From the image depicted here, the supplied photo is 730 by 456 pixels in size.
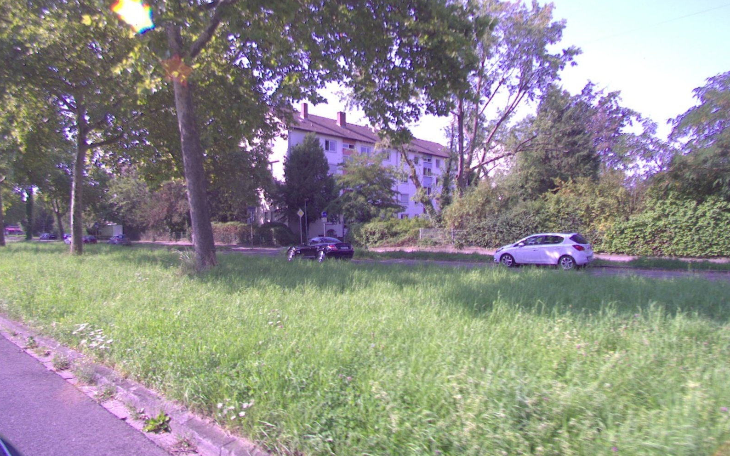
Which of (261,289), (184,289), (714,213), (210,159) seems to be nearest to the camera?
(261,289)

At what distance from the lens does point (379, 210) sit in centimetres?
3912

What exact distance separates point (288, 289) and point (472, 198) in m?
22.6

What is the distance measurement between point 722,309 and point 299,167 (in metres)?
43.6

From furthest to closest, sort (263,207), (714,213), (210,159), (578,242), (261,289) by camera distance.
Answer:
1. (263,207)
2. (210,159)
3. (714,213)
4. (578,242)
5. (261,289)

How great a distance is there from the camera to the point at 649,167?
2188 cm

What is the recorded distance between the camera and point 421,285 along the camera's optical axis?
868cm

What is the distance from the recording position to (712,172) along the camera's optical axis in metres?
20.8

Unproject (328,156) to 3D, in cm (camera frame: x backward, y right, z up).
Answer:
(-5369, -430, 817)

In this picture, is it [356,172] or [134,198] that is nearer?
[356,172]

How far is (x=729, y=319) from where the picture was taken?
5210 mm

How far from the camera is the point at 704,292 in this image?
5849 mm

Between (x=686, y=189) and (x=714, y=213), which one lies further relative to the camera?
(x=686, y=189)

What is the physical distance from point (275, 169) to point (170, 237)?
1858cm

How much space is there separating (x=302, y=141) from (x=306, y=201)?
793 cm

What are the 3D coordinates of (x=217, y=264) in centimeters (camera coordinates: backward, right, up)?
(-1118, -357, -86)

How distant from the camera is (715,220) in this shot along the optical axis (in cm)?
1993

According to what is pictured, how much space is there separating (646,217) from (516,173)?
18369 millimetres

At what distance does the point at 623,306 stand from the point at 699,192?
1995 centimetres

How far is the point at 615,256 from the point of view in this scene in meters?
22.2

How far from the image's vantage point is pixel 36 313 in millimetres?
7232

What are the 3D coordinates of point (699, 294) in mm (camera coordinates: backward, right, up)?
(-6241, 4589, -889)

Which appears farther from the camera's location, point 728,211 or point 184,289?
point 728,211
